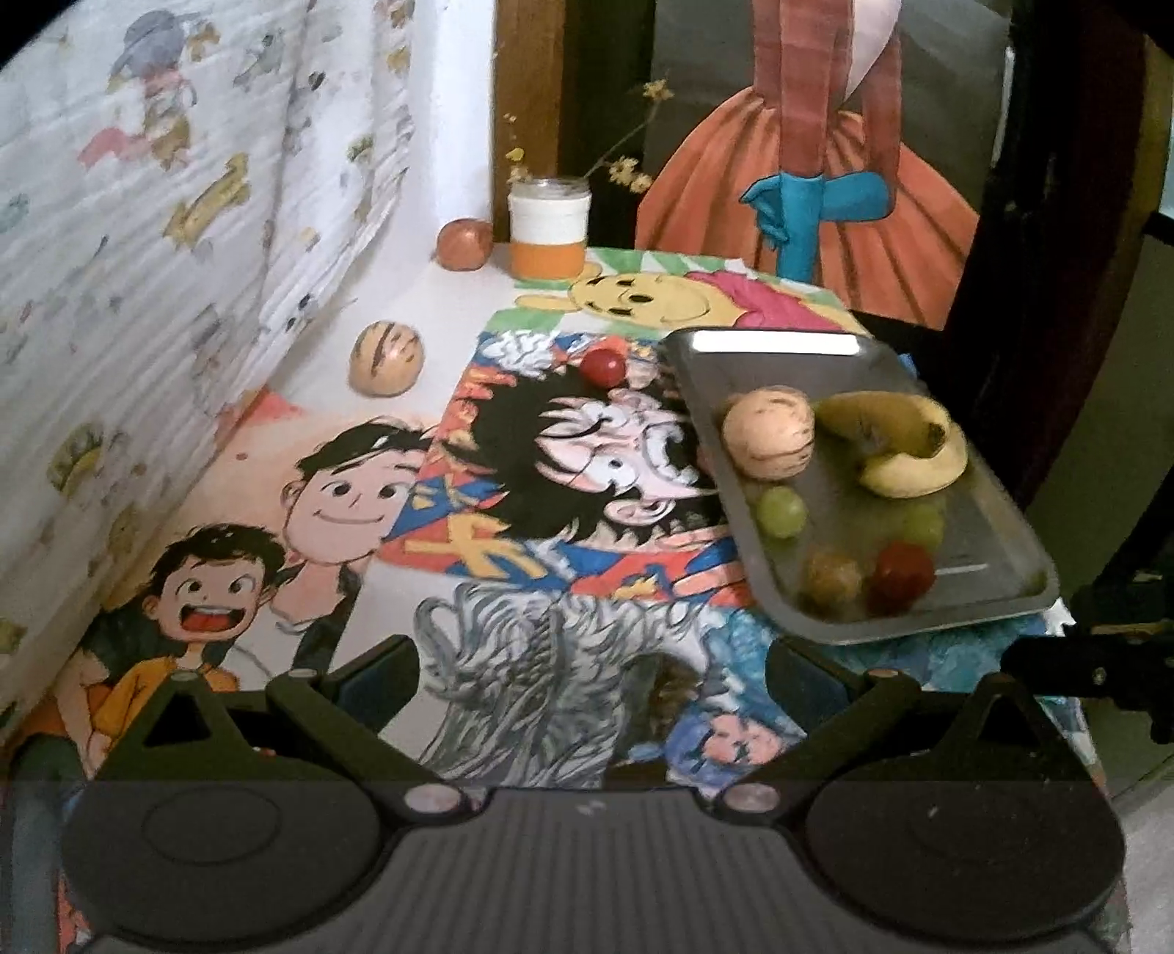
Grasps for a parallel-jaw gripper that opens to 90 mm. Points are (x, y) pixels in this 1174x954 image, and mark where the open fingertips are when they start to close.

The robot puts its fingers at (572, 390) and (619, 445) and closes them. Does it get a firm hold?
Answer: No

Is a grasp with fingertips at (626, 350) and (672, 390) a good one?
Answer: No

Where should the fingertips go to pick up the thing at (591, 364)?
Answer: [[570, 373], [634, 377]]

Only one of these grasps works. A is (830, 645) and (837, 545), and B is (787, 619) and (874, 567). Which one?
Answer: A

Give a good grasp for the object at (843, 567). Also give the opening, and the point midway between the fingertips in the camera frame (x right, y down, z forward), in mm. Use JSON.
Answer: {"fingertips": [[790, 628], [857, 555]], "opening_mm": 66, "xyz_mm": [108, 37, 233]}

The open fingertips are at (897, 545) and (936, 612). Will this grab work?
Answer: Yes

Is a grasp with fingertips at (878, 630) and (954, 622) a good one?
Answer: No

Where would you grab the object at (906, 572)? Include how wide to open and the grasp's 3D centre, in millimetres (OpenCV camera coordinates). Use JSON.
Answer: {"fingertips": [[858, 563], [939, 591]], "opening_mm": 48, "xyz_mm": [153, 34, 238]}

